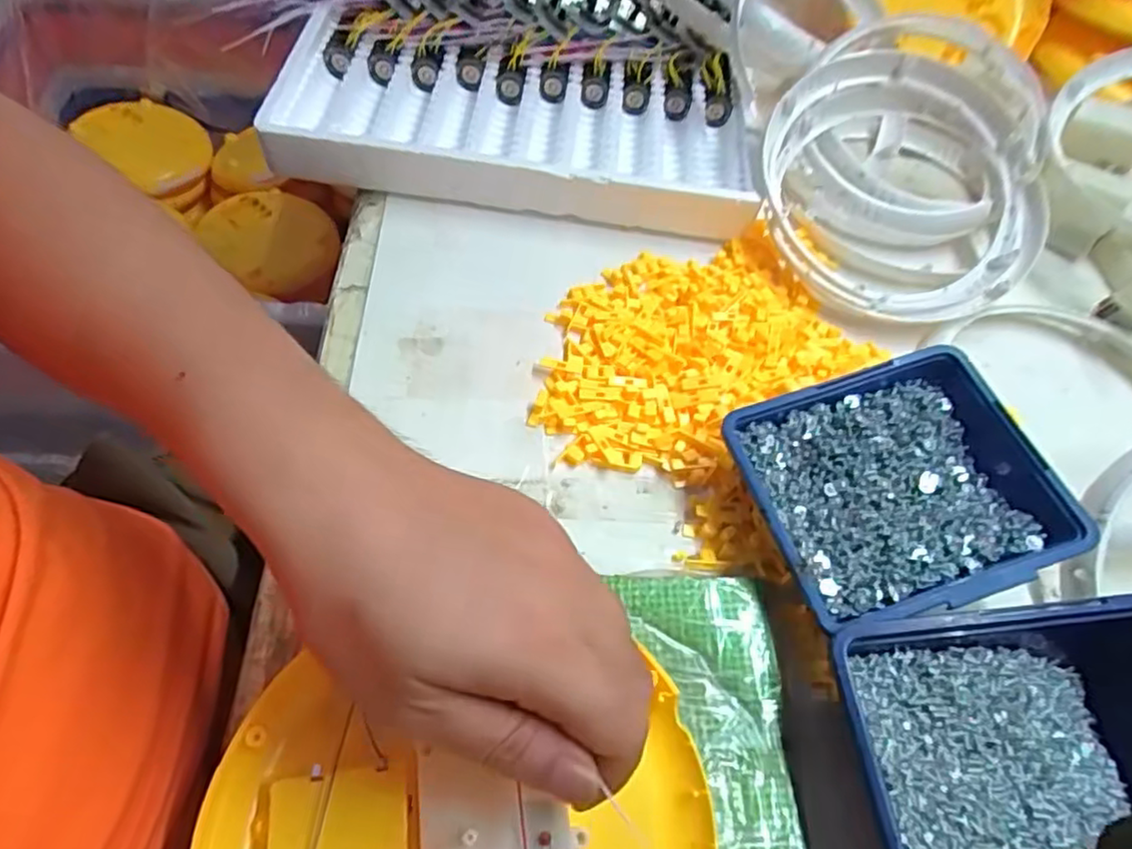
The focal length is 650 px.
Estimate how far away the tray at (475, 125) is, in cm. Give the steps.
Edge pixels: (258, 108), (755, 191)
True span ≈ 36.8 cm
Span in pixels = sqrt((755 - 258)^2 + (191 - 108)^2) = 504 px
Depth = focal length * true span / span in pixels = 650 * 36.8 / 504 = 47.5 cm
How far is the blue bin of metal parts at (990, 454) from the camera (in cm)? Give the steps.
Edge pixels: (778, 548), (1043, 456)
True span ≈ 14.2 cm
Span in pixels = sqrt((1043 - 778)^2 + (548 - 456)^2) = 281 px
Depth = focal length * true span / span in pixels = 650 * 14.2 / 281 = 32.8 cm
